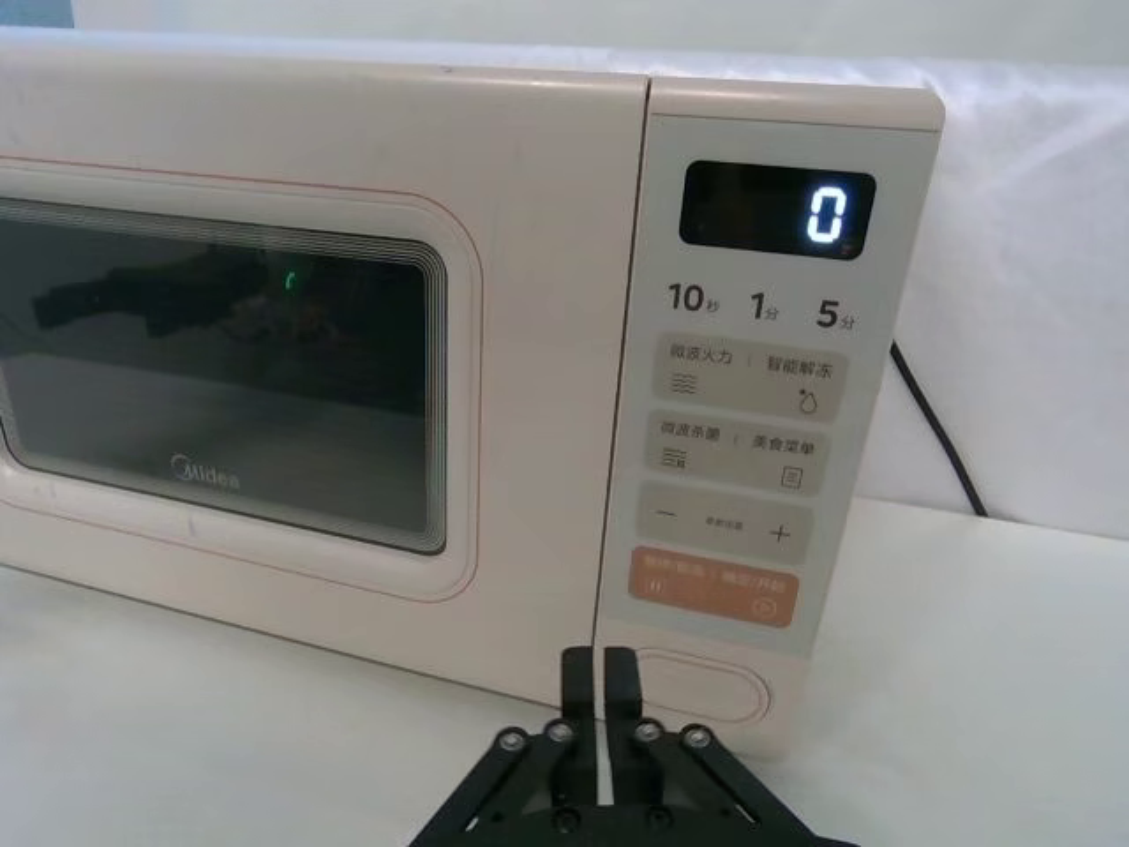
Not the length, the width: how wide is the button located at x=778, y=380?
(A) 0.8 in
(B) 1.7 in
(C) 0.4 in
(A) 0.8 in
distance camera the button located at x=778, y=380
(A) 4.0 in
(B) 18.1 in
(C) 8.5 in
(C) 8.5 in
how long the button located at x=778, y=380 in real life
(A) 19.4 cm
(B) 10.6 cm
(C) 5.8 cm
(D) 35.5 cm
(C) 5.8 cm
